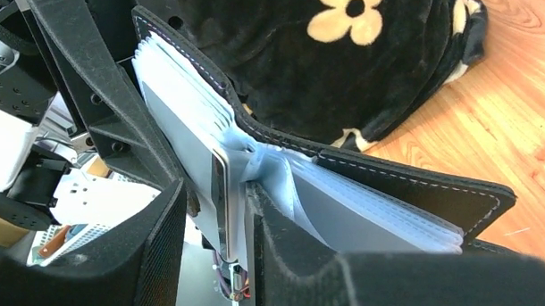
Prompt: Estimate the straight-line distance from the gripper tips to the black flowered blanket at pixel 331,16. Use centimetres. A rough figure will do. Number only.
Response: 34

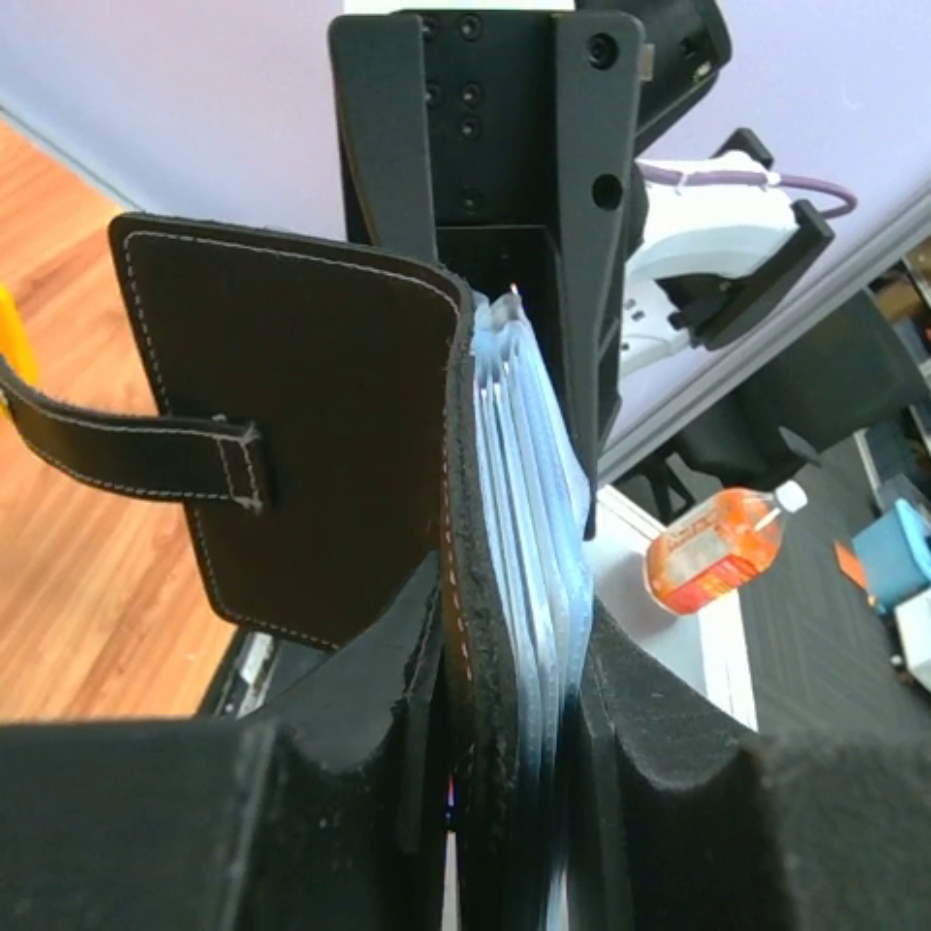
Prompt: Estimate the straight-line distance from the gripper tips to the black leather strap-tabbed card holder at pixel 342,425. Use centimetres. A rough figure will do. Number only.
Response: 5

